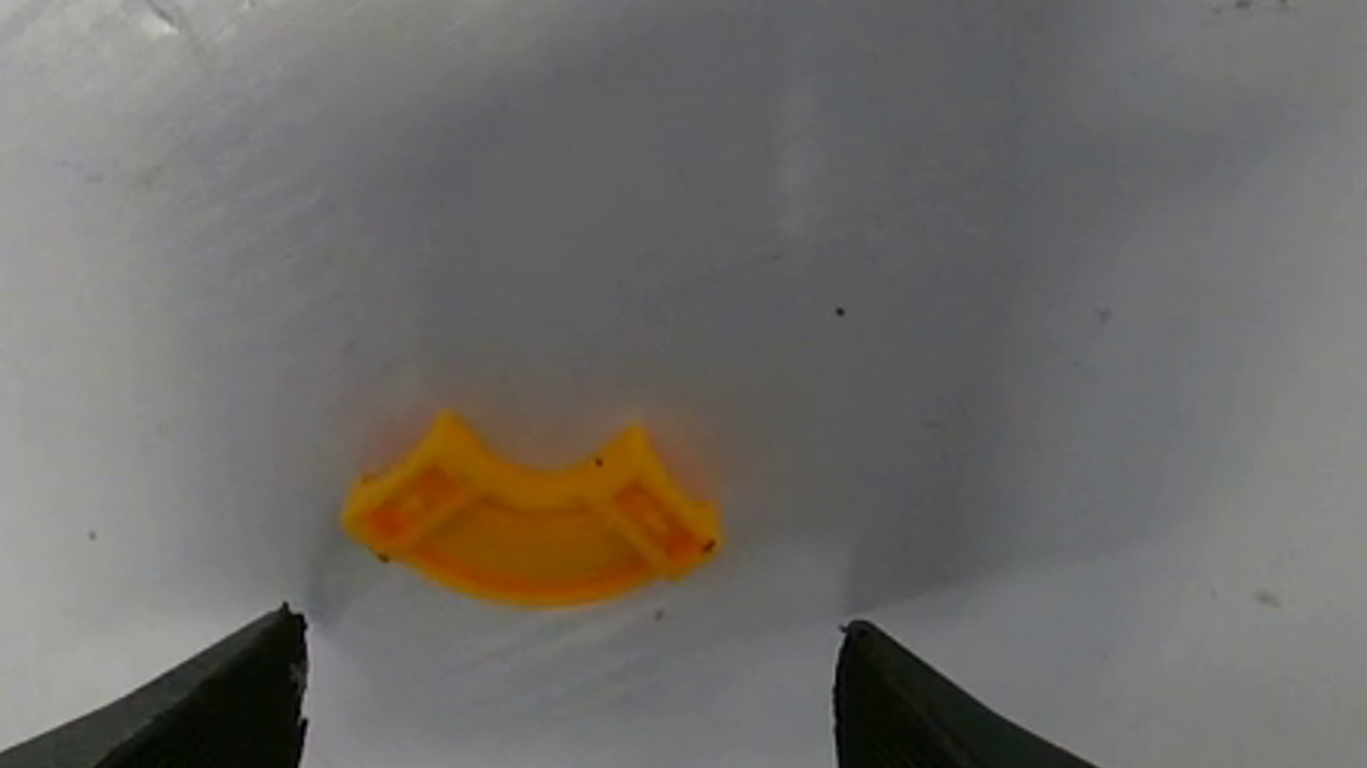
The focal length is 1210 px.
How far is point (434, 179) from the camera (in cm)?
12.6
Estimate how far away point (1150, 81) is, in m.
0.12
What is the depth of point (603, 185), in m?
0.13
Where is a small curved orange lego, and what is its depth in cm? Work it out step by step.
Position in the image: (505, 532)
Opposite edges: (349, 498), (719, 528)
Size in pixels = √((719 - 349)² + (528 - 498)²) = 371 px
Physical size ≈ 4.4 cm
Distance from the camera = focal length × physical size / size in pixels = 1210 × 4.4 / 371 = 14.4 cm
